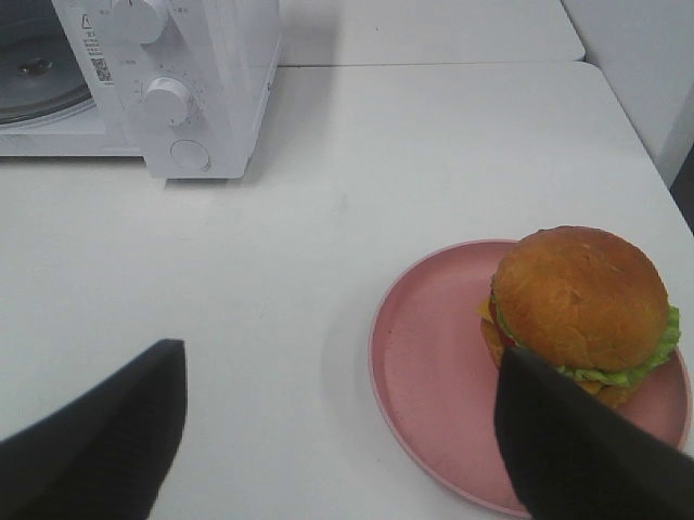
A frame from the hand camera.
left/right distance from the fingertips to the smooth pink plate @ 434,374
Use mm. Format: JSON Positive means left.
Answer:
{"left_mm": -66}
Does aligning the hand with the burger @ 582,309 involve moving right? Format: JSON
Answer:
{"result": true}
